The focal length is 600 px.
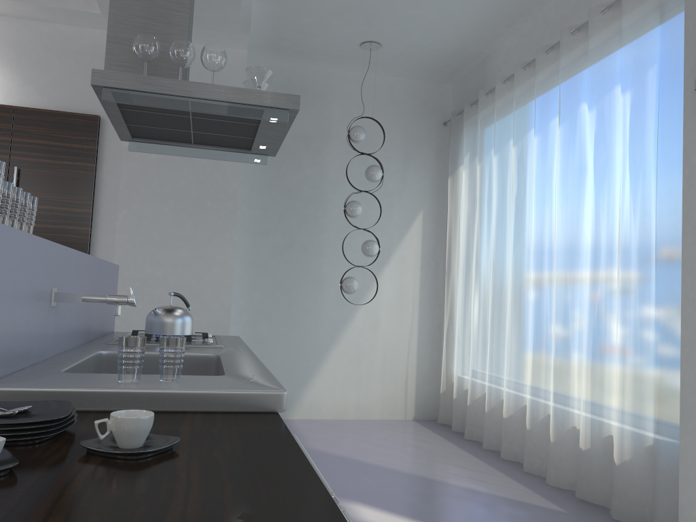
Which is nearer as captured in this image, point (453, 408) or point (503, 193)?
point (503, 193)

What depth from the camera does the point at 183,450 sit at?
1137 millimetres

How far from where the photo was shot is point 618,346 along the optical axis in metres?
3.44

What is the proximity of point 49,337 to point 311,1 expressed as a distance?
364cm

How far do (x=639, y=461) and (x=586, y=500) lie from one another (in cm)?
52

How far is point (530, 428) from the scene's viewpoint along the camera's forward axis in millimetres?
4274

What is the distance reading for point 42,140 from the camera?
457 cm

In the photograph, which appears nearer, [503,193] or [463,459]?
[463,459]

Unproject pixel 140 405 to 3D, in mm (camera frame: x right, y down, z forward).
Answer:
(-513, 357, 1490)

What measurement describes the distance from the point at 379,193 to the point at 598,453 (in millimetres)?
3346

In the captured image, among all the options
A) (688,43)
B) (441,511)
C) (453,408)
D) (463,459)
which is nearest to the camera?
(688,43)

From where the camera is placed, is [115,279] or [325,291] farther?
[325,291]

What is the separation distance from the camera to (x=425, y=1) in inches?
183

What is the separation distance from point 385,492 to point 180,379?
2390 mm

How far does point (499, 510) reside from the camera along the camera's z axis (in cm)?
346

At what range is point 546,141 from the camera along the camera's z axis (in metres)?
4.39

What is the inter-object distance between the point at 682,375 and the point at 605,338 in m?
0.73

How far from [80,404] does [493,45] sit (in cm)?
493

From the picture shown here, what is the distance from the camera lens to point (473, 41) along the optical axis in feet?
17.5

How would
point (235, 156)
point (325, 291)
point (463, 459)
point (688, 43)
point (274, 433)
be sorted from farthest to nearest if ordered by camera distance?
point (325, 291) → point (463, 459) → point (235, 156) → point (688, 43) → point (274, 433)

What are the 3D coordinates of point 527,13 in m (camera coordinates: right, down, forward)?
(1.42, -1.96, 4.78)

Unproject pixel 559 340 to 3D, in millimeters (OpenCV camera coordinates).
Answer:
(1401, 526, 4002)

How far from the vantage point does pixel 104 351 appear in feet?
7.91
